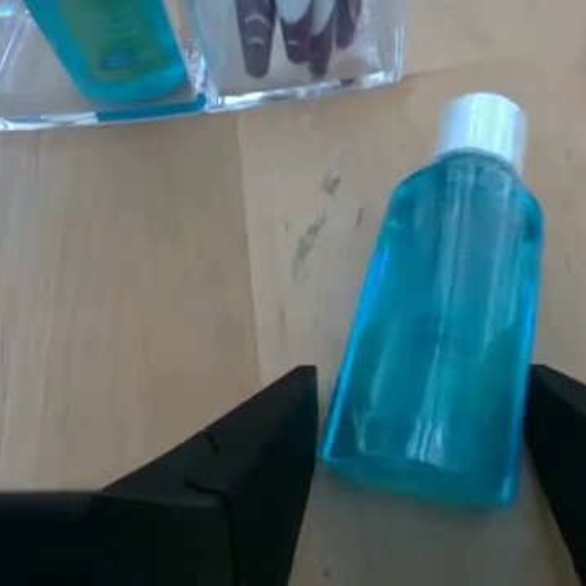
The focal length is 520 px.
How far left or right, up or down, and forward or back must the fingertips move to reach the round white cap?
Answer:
12 millimeters right; 52 millimeters up; 10 millimeters forward.
